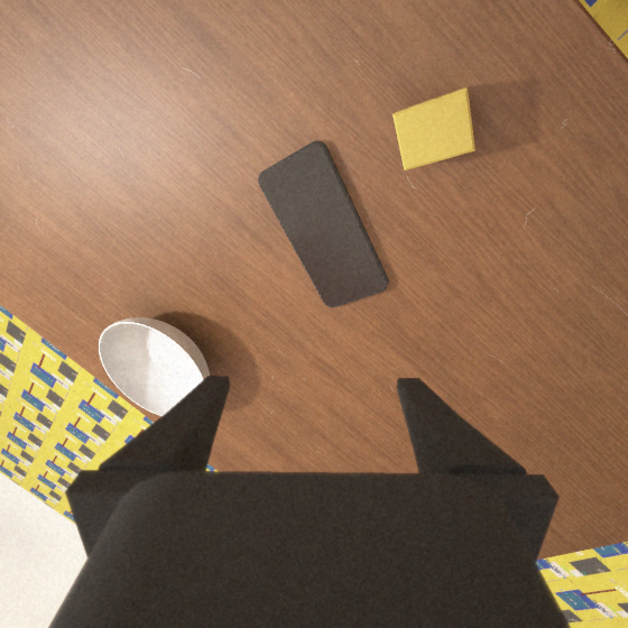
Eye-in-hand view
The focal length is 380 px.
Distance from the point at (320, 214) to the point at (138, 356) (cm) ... 33.6
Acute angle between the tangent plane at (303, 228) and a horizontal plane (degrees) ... 0
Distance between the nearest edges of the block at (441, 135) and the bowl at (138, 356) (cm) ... 29.9
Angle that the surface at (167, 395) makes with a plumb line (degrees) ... 41
